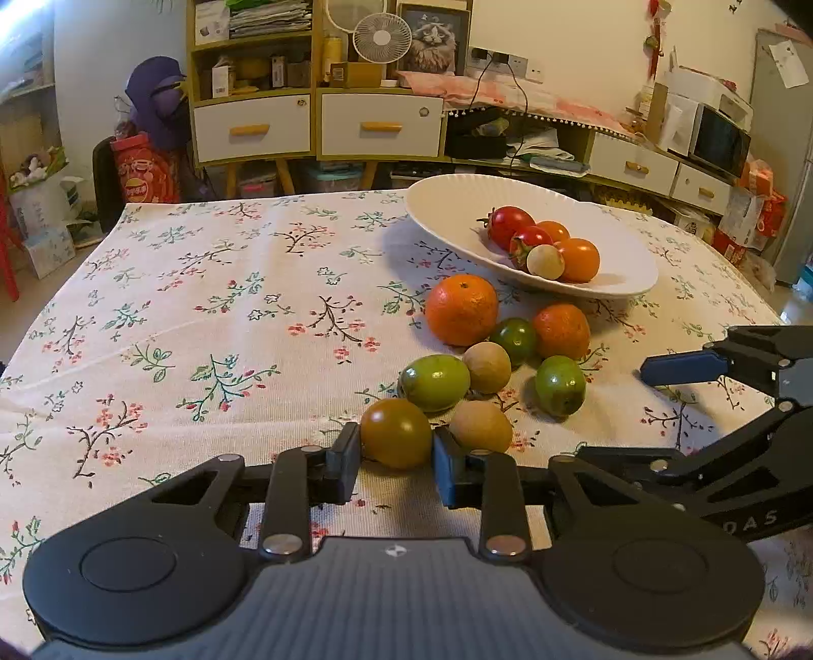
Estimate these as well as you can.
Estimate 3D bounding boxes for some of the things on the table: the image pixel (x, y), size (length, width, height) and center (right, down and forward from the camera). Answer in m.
green cherry tomato: [560, 382]; [0.027, 0.024, 0.021]; [0.078, 0.030, 0.183] m

